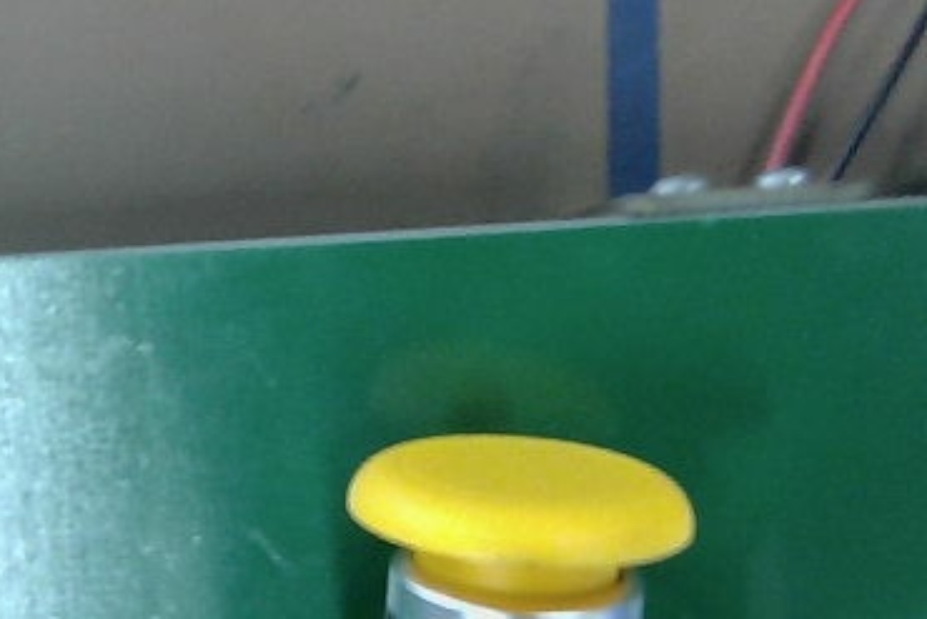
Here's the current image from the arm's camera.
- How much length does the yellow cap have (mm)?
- 41 millimeters
